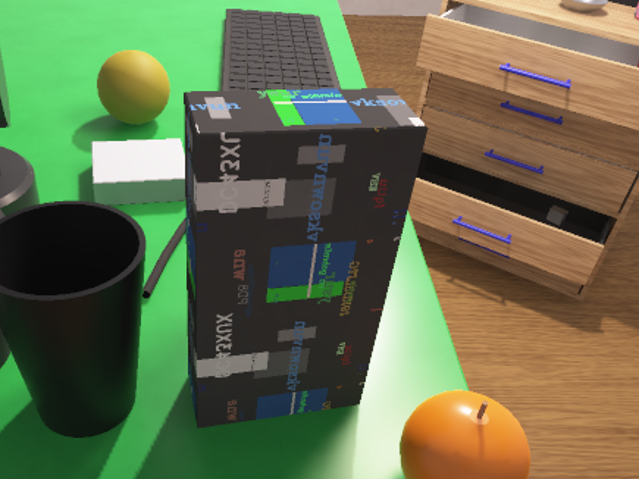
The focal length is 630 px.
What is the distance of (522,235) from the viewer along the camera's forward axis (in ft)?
5.477

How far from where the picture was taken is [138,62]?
1.854 feet

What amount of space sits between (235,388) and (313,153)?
137mm

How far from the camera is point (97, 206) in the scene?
30.5 centimetres

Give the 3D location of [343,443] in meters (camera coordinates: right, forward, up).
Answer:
(0.013, 0.337, -0.110)

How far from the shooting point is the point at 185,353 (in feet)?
1.229

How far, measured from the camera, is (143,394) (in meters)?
0.346

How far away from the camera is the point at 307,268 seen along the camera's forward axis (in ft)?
0.936

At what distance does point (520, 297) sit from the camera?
1831mm

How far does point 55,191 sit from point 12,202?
7.2 cm

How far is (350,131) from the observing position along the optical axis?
0.818 feet

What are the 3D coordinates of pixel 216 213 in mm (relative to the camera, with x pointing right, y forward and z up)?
(-42, 254, 10)

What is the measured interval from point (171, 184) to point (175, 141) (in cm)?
6.2

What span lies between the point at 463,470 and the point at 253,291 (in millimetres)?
122
